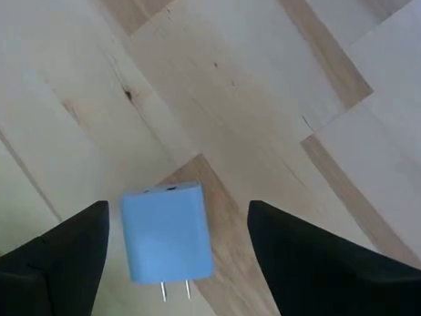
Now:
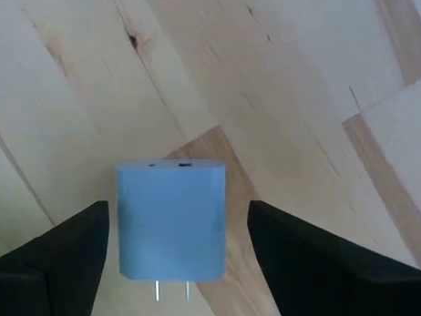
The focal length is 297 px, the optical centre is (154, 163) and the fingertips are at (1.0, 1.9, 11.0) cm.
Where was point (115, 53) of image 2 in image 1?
[115, 105]
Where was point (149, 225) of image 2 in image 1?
[149, 238]
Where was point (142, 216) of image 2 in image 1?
[142, 231]
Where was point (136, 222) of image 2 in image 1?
[138, 237]
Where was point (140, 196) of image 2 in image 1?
[139, 214]
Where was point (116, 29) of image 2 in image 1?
[114, 87]
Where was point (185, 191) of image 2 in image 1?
[173, 207]
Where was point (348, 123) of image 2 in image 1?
[305, 142]
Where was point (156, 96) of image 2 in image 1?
[149, 135]
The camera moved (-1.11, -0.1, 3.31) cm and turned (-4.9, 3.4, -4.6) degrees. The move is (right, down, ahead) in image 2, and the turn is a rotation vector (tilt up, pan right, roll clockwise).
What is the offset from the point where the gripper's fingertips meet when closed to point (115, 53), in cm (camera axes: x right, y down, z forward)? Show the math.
Match in image 1: (115, 105)
Lens distortion: small
With the camera's turn undone = (115, 105) rotated by (4.9, -3.4, 4.6) degrees = (102, 74)
Parallax in y = 74 − 53 = 21 px
Pixels from centre = 74 − 163 = -89 px
Depth = (focal length × move down − pixels from centre × move ahead) / parallax = (297 × (-0.1) − (-89) × 3.31) / 21 = (-29.7 − (-294.59)) / 21 = 264.89 / 21 = 12.6 cm
Right of the camera = (x − centre x) × depth / focal length = (115 − 154) × 12.6 / 297 = -1.7 cm
Down from the camera = (y − centre y) × depth / focal length = (53 − 163) × 12.6 / 297 = -4.7 cm
Offset = (right, down, depth) − fingertips = (-1.7, -4.7, 12.6) − (1.0, 1.9, 11.0) = (-2.7, -6.6, 1.6) cm
Between the fingers? no
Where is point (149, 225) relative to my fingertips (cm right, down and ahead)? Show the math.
Match in image 1: (149, 238)
Lens distortion: small
With the camera's turn undone = (149, 238) rotated by (4.9, -3.4, 4.6) degrees = (127, 210)
Parallax in x = 127 − 149 = -22 px
Pixels from centre = 127 − 154 = -27 px
Depth = (focal length × move right − pixels from centre × move ahead) / parallax = (297 × (-1.11) − (-27) × 3.31) / (-22) = (-329.67 − (-89.37)) / (-22) = -240.3 / (-22) = 10.9 cm
Right of the camera = (x − centre x) × depth / focal length = (149 − 154) × 10.9 / 297 = -0.2 cm
Down from the camera = (y − centre y) × depth / focal length = (225 − 163) × 10.9 / 297 = 2.3 cm
Offset = (right, down, depth) − fingertips = (-0.2, 2.3, 10.9) − (1.0, 1.9, 11.0) = (-1.2, 0.4, -0.1) cm
Between the fingers? yes
